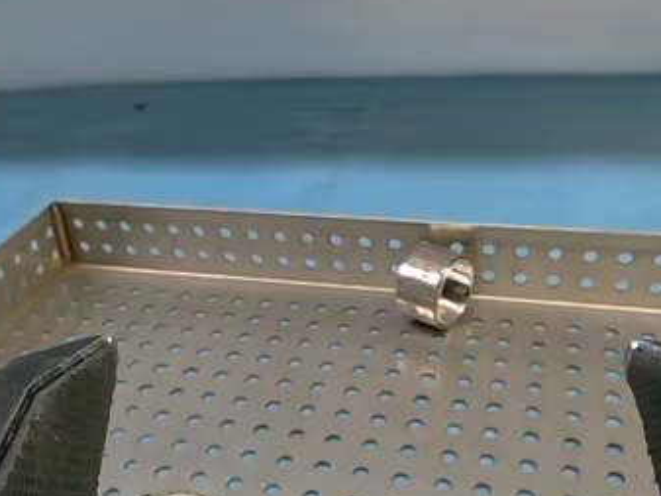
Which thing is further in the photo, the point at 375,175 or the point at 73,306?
the point at 375,175

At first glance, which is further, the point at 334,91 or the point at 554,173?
the point at 334,91

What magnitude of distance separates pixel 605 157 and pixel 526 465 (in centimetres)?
26.9

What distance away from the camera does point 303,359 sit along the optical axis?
1.113 feet

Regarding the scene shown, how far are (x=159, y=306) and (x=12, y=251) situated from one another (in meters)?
0.080

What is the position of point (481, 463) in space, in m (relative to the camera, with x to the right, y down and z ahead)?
(0.055, 0.079, 0.282)

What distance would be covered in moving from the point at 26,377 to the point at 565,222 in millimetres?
382

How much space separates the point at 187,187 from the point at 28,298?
5.49 inches

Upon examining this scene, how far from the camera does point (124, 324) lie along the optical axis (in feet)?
1.220

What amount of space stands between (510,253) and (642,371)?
26.7 centimetres

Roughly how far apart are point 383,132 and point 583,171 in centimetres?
14.2

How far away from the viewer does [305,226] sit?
1.258 feet

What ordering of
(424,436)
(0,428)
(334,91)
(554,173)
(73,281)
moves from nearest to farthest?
(0,428) → (424,436) → (73,281) → (554,173) → (334,91)

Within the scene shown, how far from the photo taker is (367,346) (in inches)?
13.64

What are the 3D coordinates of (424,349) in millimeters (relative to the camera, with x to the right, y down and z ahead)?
(41, 45, 341)

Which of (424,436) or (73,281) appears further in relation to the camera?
(73,281)

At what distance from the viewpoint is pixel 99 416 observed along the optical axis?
8.9 cm

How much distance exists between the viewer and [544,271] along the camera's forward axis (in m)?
0.363

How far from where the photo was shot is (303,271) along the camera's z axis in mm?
393

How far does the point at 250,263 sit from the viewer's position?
39.9 centimetres

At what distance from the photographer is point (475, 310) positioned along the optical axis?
0.364m

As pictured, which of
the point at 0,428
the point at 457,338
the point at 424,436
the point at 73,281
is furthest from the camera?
the point at 73,281

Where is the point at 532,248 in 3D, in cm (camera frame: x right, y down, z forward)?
(9.2, 0.0, 36.0)
